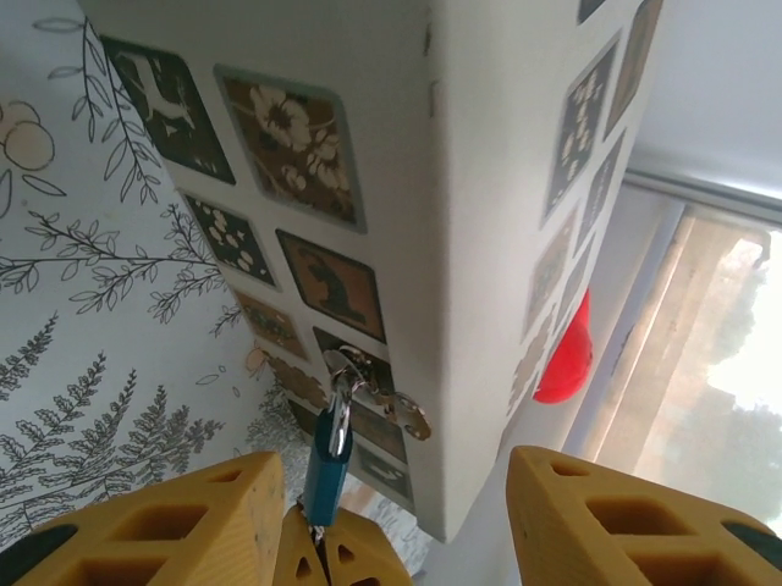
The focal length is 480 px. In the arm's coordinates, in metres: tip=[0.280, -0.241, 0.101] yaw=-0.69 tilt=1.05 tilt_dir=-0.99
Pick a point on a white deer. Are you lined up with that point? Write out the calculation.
White deer: at (172, 110)
Spot straight below the gripper: (122, 323)
Gap right in the image ≈ 0.021 m
Gap up in the image ≈ 0.053 m
Image right, in the arm's axes = (cos(yaw), sin(yaw)) = (cos(-0.69), sin(-0.69)) = (0.771, -0.637)
Image up, in the arm's axes = (-sin(yaw), cos(yaw)) = (0.637, 0.771)
Move = gap right * image right + gap up * image up = 0.021 * (0.771, -0.637) + 0.053 * (0.637, 0.771) = (0.050, 0.027) m
Target = tip + move = (0.280, -0.241) + (0.050, 0.027) = (0.330, -0.214) m
Length of the move = sqrt(0.050^2 + 0.027^2) = 0.057 m
Lined up (within 0.02 m)? 0.057 >= 0.02, so no
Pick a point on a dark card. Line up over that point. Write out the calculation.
Dark card: at (155, 78)
Spot straight below the gripper: (122, 323)
Gap right in the image ≈ 0.021 m
Gap up in the image ≈ 0.060 m
Image right, in the arm's axes = (cos(yaw), sin(yaw)) = (cos(-0.69), sin(-0.69)) = (0.771, -0.637)
Image up, in the arm's axes = (-sin(yaw), cos(yaw)) = (0.637, 0.771)
Move = gap right * image right + gap up * image up = 0.021 * (0.771, -0.637) + 0.060 * (0.637, 0.771) = (0.054, 0.033) m
Target = tip + move = (0.280, -0.241) + (0.054, 0.033) = (0.334, -0.208) m
Length of the move = sqrt(0.054^2 + 0.033^2) = 0.063 m
Lined up to begin with (within 0.02 m)? 0.063 >= 0.02, so no
